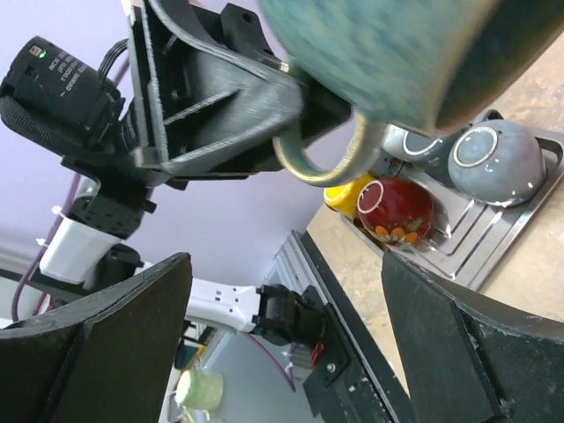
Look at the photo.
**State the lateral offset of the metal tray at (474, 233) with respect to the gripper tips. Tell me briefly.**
0.248 meters to the right or so.

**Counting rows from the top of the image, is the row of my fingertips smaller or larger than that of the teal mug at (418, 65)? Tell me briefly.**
The row number is larger for the fingertips.

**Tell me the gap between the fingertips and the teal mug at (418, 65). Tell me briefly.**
Something like 0.091 meters.

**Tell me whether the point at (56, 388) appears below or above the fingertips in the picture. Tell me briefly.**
In the picture, the point at (56, 388) is below the fingertips.

